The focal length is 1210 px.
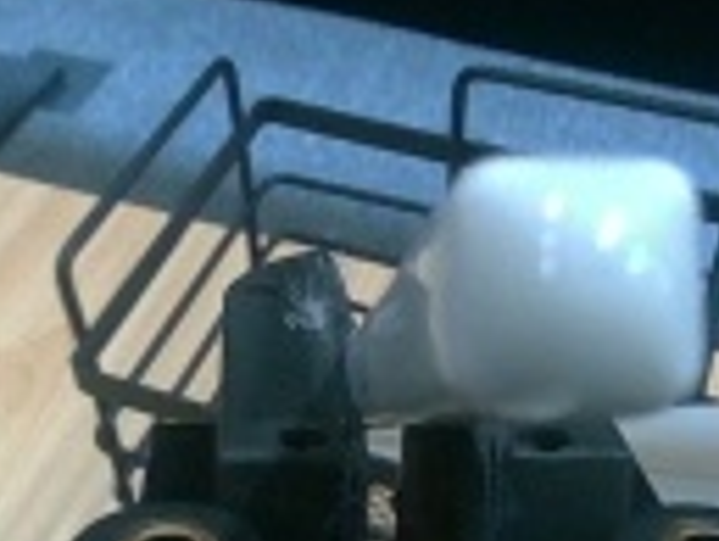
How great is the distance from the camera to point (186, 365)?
1.222ft

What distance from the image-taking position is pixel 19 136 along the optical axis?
1.47m

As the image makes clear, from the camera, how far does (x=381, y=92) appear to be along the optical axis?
1516 mm

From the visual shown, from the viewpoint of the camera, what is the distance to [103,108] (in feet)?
4.94

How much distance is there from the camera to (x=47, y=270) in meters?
0.41

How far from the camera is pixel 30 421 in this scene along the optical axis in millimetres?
361

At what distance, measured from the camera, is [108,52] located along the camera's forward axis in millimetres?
1590

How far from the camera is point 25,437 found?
0.36 m

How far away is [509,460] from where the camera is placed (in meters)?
0.08
